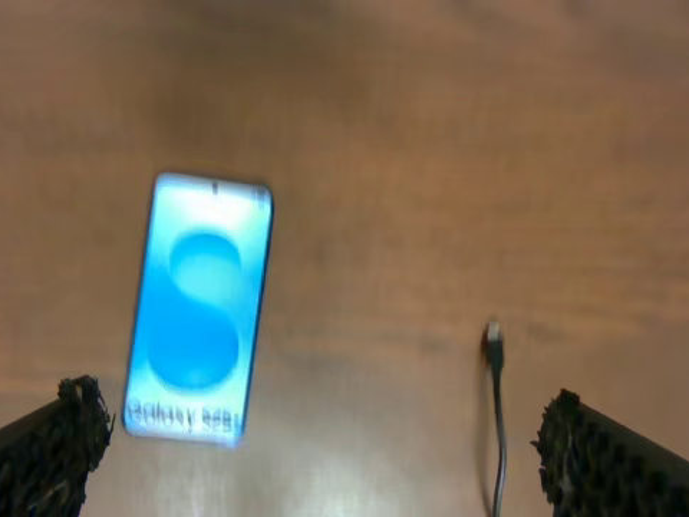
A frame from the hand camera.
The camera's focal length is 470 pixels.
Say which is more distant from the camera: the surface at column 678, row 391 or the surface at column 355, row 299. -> surface at column 678, row 391
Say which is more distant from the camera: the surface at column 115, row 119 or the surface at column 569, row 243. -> surface at column 569, row 243
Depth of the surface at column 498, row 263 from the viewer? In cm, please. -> 33.1
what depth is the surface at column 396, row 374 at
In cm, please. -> 31.7
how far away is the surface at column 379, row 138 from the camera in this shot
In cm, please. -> 31.4
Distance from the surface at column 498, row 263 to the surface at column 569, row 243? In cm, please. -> 5.7
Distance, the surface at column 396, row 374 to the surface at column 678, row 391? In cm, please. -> 22.3
